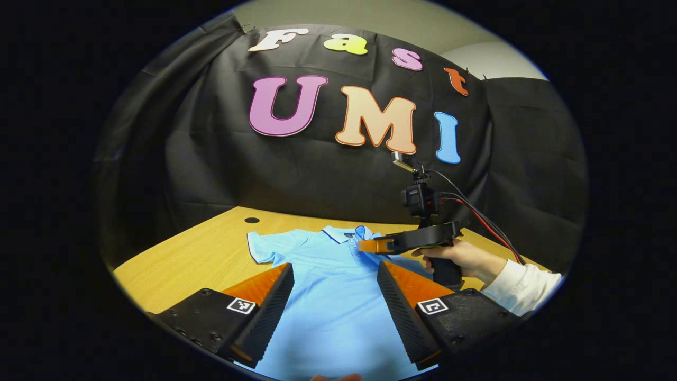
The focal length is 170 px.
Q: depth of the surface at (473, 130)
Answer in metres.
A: 0.618 metres
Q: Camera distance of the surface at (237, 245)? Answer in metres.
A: 0.330 metres
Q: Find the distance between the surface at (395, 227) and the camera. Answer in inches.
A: 25.2 inches
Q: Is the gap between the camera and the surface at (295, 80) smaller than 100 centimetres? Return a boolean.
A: true
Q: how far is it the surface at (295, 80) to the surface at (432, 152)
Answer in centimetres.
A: 69.4 centimetres
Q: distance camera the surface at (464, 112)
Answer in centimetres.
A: 61.3 centimetres
